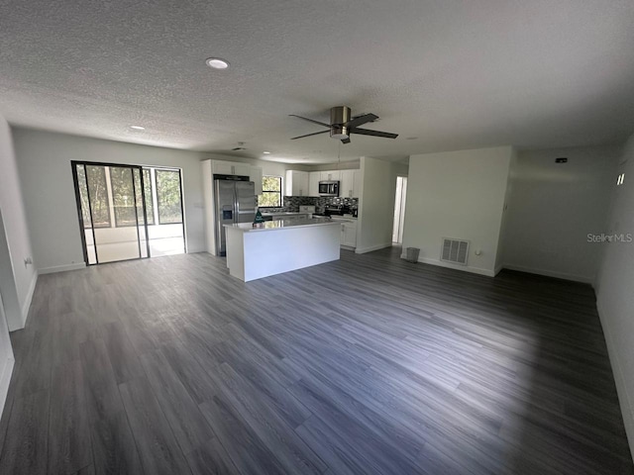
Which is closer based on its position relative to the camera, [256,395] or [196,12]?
[196,12]

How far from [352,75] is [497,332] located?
315cm

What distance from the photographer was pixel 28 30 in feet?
5.08

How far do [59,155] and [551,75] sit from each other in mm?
6969

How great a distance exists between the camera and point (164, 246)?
6.72m

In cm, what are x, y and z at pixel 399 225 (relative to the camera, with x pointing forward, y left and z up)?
(813, -272, 41)

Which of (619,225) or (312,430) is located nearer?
(312,430)

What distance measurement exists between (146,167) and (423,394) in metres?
6.46

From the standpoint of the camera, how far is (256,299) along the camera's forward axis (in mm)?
3609

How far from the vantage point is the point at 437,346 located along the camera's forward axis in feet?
8.40

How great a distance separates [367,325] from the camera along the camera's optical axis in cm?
297

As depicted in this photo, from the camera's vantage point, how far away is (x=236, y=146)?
17.8 ft

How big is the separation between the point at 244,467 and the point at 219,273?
3.72m

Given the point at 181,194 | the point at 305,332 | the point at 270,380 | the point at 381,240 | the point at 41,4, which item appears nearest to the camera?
the point at 41,4

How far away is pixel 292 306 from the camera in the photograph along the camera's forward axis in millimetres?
3422

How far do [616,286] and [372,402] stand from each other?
126 inches

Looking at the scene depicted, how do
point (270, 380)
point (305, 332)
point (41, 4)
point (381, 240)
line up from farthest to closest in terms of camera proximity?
point (381, 240) > point (305, 332) > point (270, 380) > point (41, 4)

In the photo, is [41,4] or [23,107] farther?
[23,107]

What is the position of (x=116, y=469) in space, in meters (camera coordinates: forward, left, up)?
(1.37, 1.11, -1.28)

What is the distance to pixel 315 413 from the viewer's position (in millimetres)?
1761

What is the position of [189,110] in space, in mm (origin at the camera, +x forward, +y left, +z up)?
(3021, 1556, 1556)

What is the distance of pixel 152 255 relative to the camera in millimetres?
5875

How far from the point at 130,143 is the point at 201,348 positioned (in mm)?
4923
